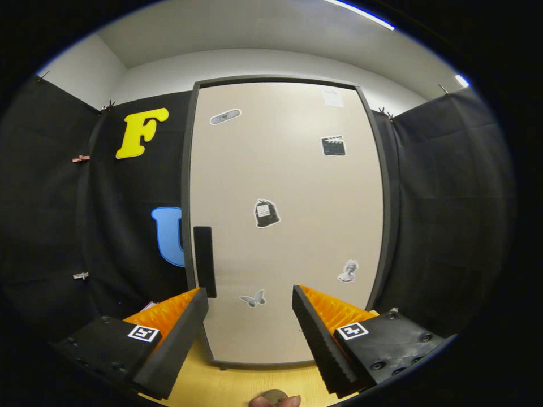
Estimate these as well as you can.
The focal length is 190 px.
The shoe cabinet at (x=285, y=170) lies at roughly 31.6 centimetres from the camera.
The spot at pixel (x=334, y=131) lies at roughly 31.7 centimetres from the camera.
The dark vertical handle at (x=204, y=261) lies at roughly 31.0 centimetres from the camera.
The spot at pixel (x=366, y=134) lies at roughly 31.6 centimetres from the camera.
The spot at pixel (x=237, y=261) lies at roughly 31.3 centimetres from the camera.
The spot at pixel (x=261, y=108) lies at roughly 31.9 centimetres from the camera.
